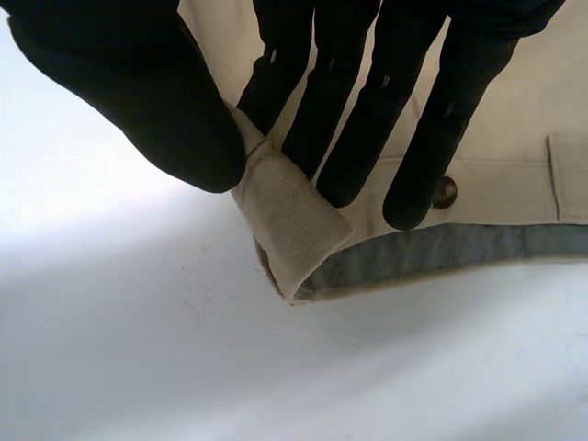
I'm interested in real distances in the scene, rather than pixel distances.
distance between the spot at pixel (36,304) and the spot at pixel (72,110): 10.1 centimetres
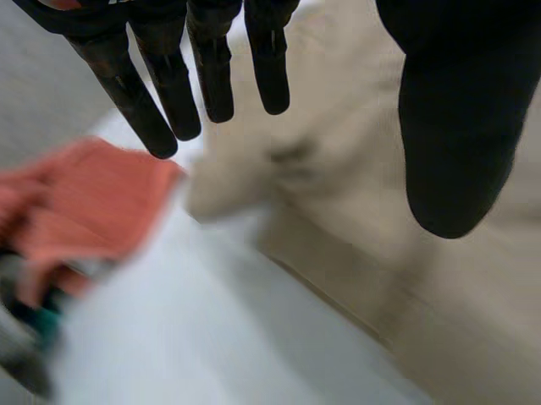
distance between the spot at pixel (30,338) and the spot at pixel (130,183): 16.0 centimetres
